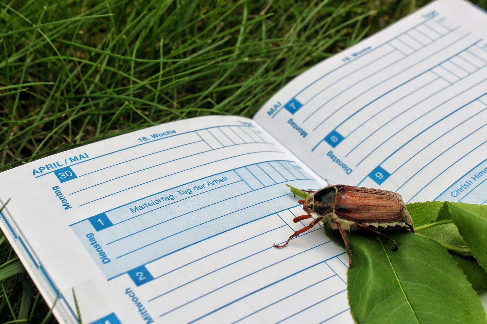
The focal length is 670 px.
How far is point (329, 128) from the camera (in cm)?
18.5
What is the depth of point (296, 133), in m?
0.187
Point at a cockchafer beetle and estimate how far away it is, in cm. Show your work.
Position in the image: (355, 211)
Endpoints: (294, 217), (408, 212)
Size in pixels = sqrt((408 - 294)**2 + (217 - 212)**2) = 114 px
Real size ~ 2.6 cm
Distance = focal length * real size / size in pixels = 670 * 2.6 / 114 = 15.3 cm
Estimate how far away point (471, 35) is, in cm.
20.2
